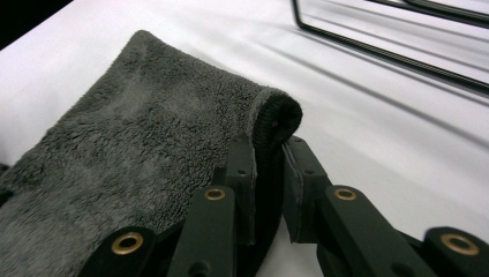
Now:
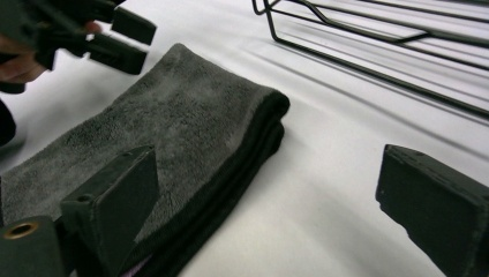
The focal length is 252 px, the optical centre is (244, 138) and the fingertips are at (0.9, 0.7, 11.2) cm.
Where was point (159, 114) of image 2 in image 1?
[127, 142]
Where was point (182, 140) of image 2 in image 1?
[165, 182]
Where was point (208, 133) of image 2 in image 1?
[202, 170]
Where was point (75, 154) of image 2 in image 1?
[18, 202]
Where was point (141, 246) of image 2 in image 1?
out of view
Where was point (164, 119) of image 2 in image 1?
[135, 149]
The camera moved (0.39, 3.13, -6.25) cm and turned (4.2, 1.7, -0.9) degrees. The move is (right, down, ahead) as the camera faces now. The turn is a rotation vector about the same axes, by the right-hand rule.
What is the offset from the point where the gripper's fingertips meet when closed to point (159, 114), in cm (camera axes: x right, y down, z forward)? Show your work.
Match in image 1: (127, 142)
Lens distortion: small
Without the rotation = (127, 142) rotated by (-4.2, -1.7, 0.9) degrees = (117, 159)
Parallax in y = 159 − 114 = 45 px
Pixels from centre = 159 − 138 = 21 px
Depth = (focal length × move down − pixels from centre × move ahead) / parallax = (252 × 3.13 − 21 × (-6.25)) / 45 = (788.76 − (-131.25)) / 45 = 920.01 / 45 = 20.4 cm
Right of the camera = (x − centre x) × depth / focal length = (159 − 244) × 20.4 / 252 = -6.9 cm
Down from the camera = (y − centre y) × depth / focal length = (114 − 138) × 20.4 / 252 = -1.9 cm
Offset = (right, down, depth) − fingertips = (-6.9, -1.9, 20.4) − (0.9, 0.7, 11.2) = (-7.8, -2.6, 9.2) cm
Would the fingertips close on that exact spot? no
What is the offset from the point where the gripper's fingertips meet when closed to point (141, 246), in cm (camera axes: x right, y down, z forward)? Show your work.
Match in image 1: out of view, so can't triangulate
Depth ≈ 12.8 cm
Right of the camera = (x − centre x) × depth / focal length = (141 − 244) × 12.8 / 252 = -5.2 cm
Down from the camera = (y − centre y) × depth / focal length = (246 − 138) × 12.8 / 252 = 5.5 cm
Offset = (right, down, depth) − fingertips = (-5.2, 5.5, 12.8) − (0.9, 0.7, 11.2) = (-6.1, 4.8, 1.6) cm
Would the fingertips close on that exact spot? no
